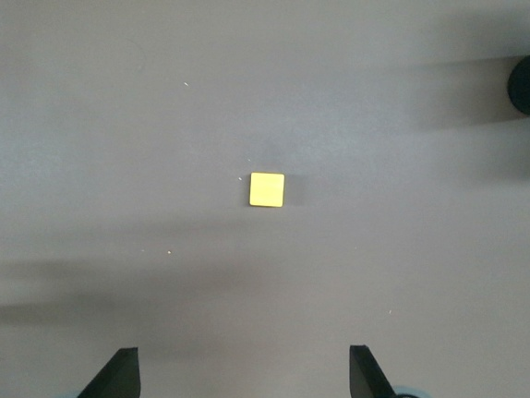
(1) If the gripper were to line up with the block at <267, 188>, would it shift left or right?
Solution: right
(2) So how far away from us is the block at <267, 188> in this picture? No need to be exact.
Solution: about 21 inches
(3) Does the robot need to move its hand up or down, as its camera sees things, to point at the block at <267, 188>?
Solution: up
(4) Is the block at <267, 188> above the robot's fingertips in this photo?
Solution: yes
